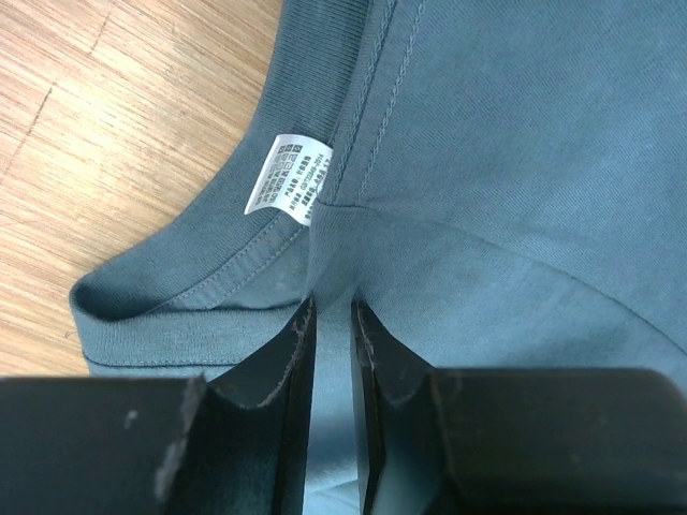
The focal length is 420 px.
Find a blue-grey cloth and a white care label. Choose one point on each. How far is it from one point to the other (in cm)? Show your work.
Blue-grey cloth: at (501, 206), depth ~ 14.1 cm
White care label: at (296, 163), depth ~ 12.9 cm
Gap across the image ~ 6.8 cm
Depth gap = 14.1 - 12.9 = 1.2 cm
Total distance = sqrt(gap across the image**2 + depth gap**2) = sqrt(6.8**2 + 1.2**2) = 6.9 cm
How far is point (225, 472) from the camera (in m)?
0.042
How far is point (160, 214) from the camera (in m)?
0.133
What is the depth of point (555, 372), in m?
0.035
